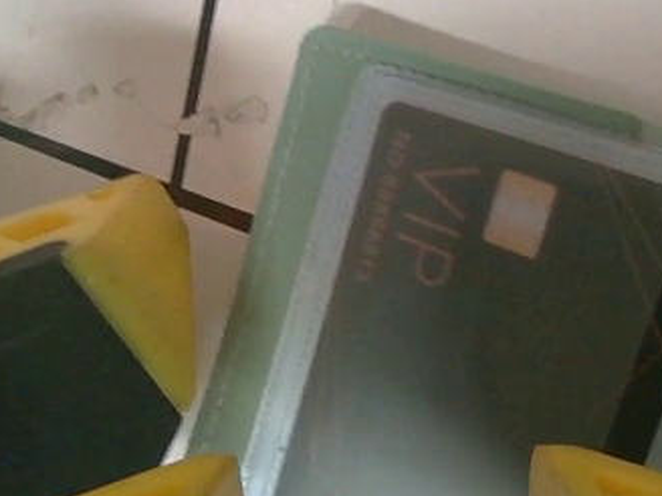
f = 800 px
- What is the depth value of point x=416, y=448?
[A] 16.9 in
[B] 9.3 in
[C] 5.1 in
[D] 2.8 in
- [C]
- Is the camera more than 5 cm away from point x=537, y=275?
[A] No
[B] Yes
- [B]
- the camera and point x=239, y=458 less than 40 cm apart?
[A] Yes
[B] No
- [A]
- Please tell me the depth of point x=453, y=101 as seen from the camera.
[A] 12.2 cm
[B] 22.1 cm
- [A]
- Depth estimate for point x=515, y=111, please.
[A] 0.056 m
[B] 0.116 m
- [B]
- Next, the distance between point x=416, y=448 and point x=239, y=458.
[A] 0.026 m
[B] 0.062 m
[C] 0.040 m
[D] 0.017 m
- [C]
